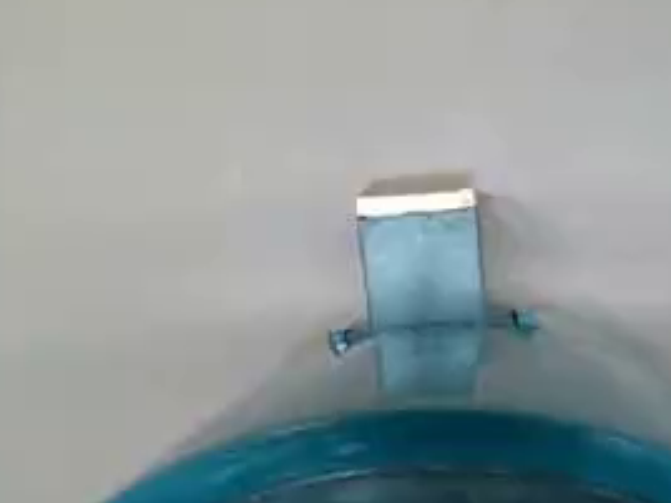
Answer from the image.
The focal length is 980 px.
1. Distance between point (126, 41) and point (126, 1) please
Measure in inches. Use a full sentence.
distance from point (126, 41) to point (126, 1) is roughly 0.6 inches
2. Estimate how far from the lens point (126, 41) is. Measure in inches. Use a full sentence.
In this image, the depth of point (126, 41) is roughly 17.4 inches.
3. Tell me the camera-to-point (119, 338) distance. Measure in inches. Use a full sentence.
Seen from the camera, point (119, 338) lies at a depth of 17.4 inches.
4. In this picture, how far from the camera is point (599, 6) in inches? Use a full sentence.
Along the camera's viewing axis, point (599, 6) is 16.0 inches out.
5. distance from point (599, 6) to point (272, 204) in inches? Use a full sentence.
The distance from point (599, 6) to point (272, 204) is 6.3 inches.
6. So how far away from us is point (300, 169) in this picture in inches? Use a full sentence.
The depth of point (300, 169) is 16.8 inches.
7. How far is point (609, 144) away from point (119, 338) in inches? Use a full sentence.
The 3D distance between point (609, 144) and point (119, 338) comes to 9.0 inches.
